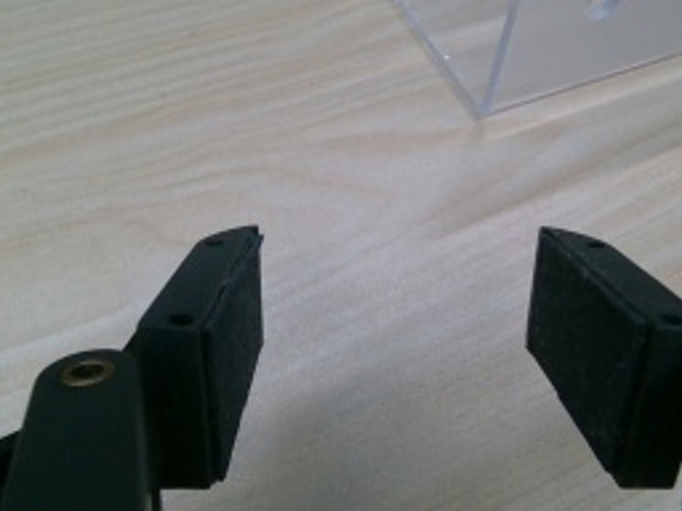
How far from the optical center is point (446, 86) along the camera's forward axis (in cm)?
18.1

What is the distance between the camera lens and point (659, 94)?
0.180 m

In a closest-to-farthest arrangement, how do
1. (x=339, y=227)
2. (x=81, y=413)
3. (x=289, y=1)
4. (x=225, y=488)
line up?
(x=81, y=413) → (x=225, y=488) → (x=339, y=227) → (x=289, y=1)

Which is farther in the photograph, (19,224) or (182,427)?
(19,224)

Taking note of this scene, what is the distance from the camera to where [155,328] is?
7.1cm

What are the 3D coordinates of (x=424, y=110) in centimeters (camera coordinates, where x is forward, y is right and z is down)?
(17.6, 2.6, -4.4)

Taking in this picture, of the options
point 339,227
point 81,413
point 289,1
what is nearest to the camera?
point 81,413

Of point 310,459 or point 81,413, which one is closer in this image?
point 81,413

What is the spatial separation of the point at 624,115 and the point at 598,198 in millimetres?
35

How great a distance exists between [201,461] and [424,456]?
6.2cm

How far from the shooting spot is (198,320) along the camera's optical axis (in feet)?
0.239

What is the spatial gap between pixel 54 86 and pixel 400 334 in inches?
5.20

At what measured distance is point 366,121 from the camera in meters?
0.173

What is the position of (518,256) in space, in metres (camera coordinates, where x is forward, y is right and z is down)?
(0.149, 0.046, 0.000)

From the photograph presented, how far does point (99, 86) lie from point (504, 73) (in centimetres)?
12.2

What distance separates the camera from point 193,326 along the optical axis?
7.2 cm

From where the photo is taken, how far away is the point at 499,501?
116 millimetres

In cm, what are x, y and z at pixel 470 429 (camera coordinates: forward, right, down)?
(12.5, 2.9, 3.9)

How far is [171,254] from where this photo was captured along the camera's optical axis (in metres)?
0.150

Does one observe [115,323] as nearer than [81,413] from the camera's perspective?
No

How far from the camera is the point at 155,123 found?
0.568 feet

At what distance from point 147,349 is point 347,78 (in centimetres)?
13.2

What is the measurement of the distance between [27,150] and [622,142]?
0.173 m
